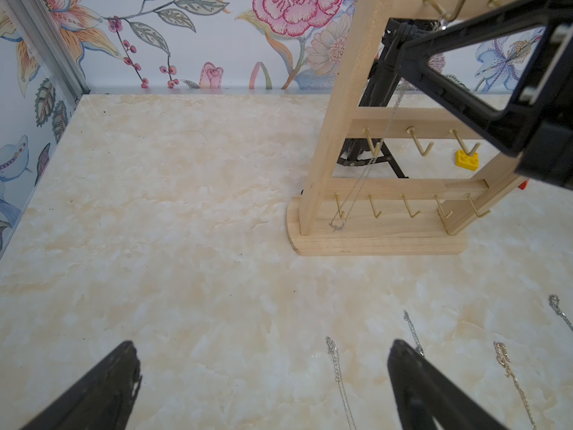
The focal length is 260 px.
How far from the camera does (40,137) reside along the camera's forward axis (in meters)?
0.42

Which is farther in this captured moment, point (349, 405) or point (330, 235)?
point (330, 235)

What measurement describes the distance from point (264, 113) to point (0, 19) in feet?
1.40

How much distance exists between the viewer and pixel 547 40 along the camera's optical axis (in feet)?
0.34

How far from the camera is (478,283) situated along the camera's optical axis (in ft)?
1.18

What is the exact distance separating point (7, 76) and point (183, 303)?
44.2 cm

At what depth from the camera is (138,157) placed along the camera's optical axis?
1.321 ft

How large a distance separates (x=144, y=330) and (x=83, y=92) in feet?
1.62

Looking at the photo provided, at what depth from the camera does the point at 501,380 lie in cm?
30.5

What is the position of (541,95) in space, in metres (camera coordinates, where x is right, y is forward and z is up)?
(0.099, 0.108, 0.044)

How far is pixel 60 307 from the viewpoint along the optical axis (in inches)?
10.95

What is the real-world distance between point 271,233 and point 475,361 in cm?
27.1

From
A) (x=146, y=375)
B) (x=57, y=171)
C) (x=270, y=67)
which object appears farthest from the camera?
(x=270, y=67)

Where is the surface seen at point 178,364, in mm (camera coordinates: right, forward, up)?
(-117, 268, -149)

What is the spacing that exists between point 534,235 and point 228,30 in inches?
23.03

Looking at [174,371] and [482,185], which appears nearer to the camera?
[174,371]

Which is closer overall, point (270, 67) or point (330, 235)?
point (330, 235)

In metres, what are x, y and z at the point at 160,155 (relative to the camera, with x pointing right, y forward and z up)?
(-0.212, 0.410, 0.094)

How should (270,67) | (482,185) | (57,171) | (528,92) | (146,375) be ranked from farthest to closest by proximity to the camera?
(270,67)
(57,171)
(482,185)
(146,375)
(528,92)

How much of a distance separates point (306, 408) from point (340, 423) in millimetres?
35

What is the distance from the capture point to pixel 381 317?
32.3 cm

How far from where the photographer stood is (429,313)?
332 mm

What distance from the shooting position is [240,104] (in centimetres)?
49.3
